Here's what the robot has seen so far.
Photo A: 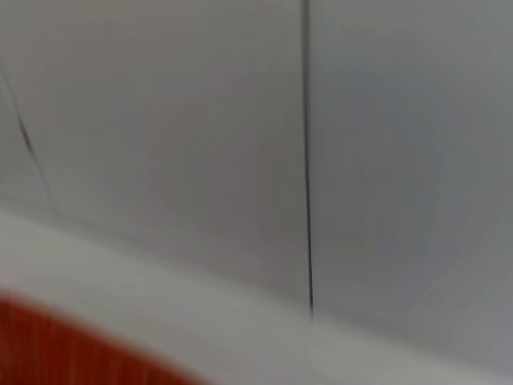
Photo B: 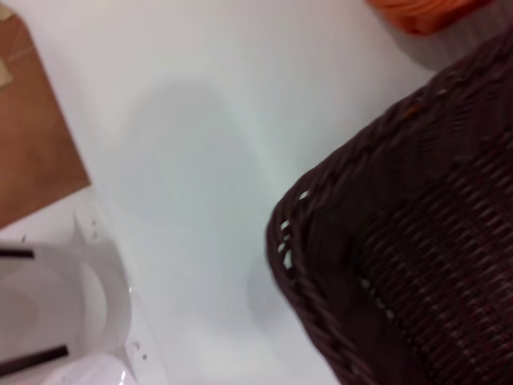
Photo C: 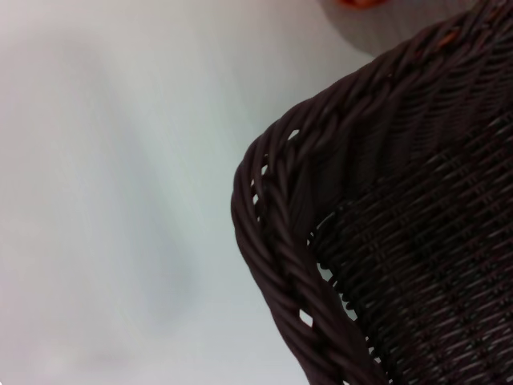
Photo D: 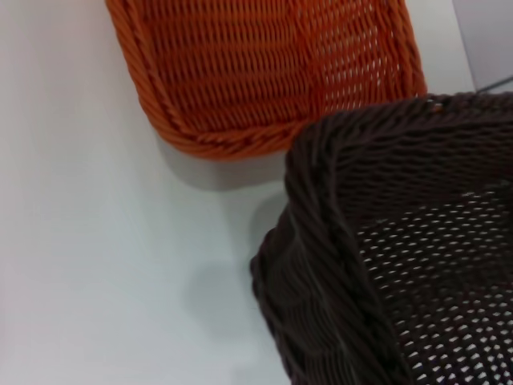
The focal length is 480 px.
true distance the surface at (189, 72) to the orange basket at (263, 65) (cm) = 6.4
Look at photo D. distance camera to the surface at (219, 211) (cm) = 36.2
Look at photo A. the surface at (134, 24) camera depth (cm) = 41.4
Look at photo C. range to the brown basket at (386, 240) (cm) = 24.9
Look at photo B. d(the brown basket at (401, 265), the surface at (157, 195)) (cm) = 16.9
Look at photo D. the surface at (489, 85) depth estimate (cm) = 47.9
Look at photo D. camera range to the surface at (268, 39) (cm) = 39.4
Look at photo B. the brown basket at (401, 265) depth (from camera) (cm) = 30.3
